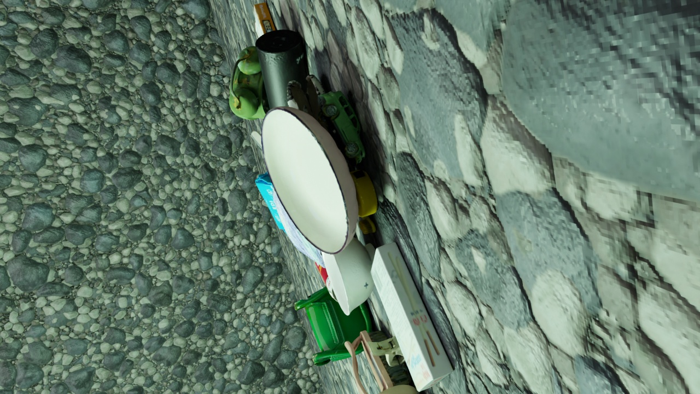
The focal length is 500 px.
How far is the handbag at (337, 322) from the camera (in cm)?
88.2
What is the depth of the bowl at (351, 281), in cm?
70.0
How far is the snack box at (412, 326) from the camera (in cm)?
58.2
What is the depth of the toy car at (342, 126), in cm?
58.4
